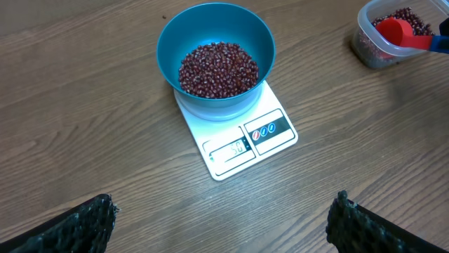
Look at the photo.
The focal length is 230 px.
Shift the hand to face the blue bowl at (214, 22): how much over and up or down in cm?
Left by 1.8 cm, up by 6.3 cm
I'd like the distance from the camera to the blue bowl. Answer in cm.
37.1 cm
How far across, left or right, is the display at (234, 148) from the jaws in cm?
Right by 1.5 cm
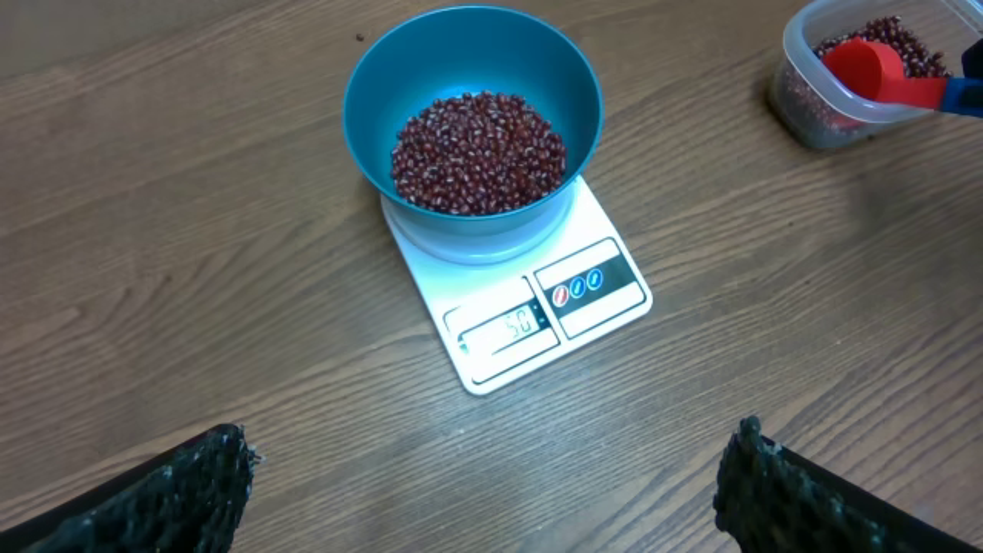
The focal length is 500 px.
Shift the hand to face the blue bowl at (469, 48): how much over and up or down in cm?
Left by 1.8 cm, up by 6.3 cm
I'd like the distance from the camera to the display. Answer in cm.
35.6 cm
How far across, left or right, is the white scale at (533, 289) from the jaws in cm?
Right by 2.9 cm
